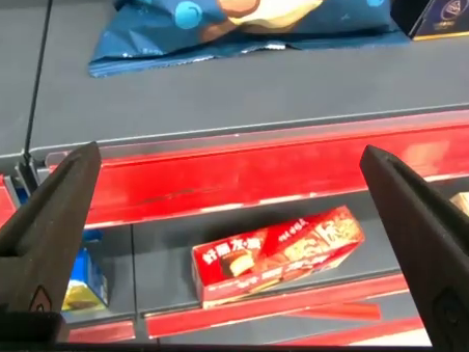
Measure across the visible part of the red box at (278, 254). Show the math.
Physical size ≈ 24.3 cm
Endpoints: (194, 278), (361, 232)
Size in the image = √((361 - 194)² + (278 - 232)²) = 173 px
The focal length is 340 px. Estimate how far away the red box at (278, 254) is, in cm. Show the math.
Depth = focal length · physical size / size in the image = 340 · 24.3 / 173 = 47.8 cm
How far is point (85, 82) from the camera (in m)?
0.200
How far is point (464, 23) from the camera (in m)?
0.230
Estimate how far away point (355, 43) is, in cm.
22.7
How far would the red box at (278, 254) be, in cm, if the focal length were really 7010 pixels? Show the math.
Depth = focal length · physical size / size in the image = 7010 · 24.3 / 173 = 984.6 cm
